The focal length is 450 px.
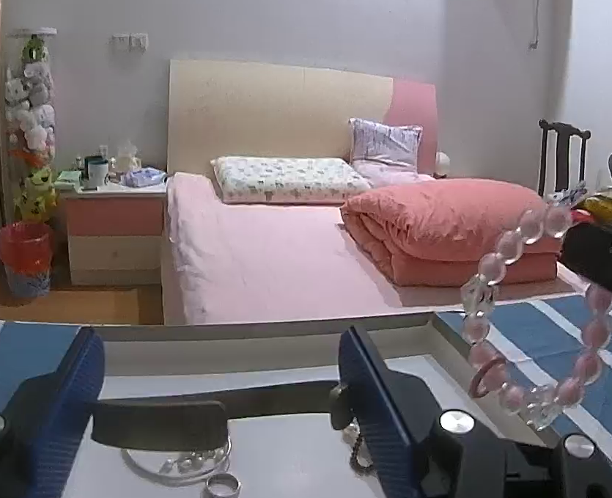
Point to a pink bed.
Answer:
(299, 245)

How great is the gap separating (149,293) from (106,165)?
0.61m

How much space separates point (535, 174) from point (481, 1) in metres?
1.25

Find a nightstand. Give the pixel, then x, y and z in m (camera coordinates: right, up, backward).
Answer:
(116, 226), at (-0.818, 0.092, -1.829)

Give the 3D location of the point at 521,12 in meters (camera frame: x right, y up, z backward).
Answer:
(1.533, 1.527, -2.494)

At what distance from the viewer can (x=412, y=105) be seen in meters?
2.36

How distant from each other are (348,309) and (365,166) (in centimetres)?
122.0

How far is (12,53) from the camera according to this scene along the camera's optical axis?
160.4cm

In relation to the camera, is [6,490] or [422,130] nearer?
[6,490]

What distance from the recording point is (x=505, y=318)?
0.51 metres

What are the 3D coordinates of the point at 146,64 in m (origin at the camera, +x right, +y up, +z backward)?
(-0.742, 0.891, -1.936)

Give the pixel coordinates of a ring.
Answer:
(223, 488)

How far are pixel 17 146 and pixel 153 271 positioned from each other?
86.8 centimetres

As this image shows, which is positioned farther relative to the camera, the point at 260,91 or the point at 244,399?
the point at 260,91

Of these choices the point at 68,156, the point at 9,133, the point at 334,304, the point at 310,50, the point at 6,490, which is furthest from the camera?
the point at 310,50

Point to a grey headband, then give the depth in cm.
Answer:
[163,421], 10.6 cm

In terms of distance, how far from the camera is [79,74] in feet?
6.03

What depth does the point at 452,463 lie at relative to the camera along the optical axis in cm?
7.3

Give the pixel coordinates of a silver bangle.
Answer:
(178, 461)

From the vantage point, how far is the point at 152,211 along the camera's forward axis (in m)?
1.85

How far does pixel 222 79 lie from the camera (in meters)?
2.03

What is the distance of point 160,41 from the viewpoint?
191.6 cm
